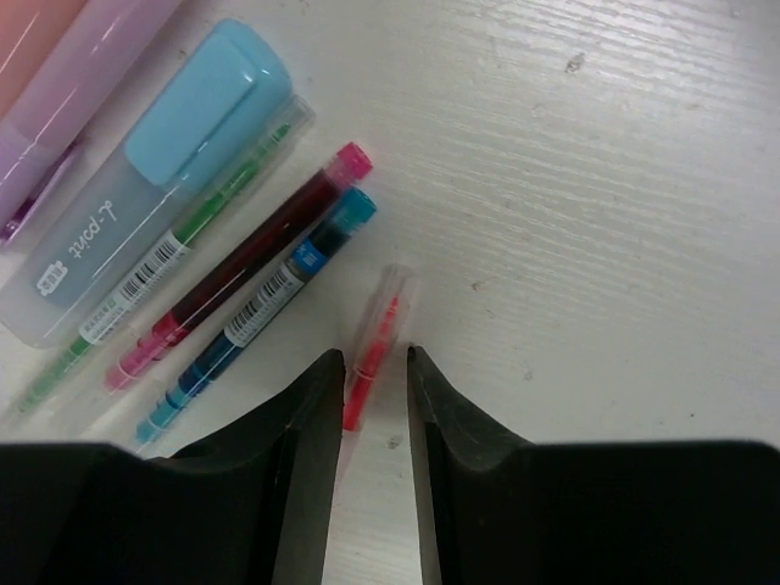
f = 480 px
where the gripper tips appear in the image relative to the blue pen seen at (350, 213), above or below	below
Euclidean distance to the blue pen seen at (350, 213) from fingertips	4.6 cm
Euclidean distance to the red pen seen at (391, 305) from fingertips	1.8 cm
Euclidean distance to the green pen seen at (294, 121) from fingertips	7.2 cm
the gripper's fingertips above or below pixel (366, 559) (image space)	above
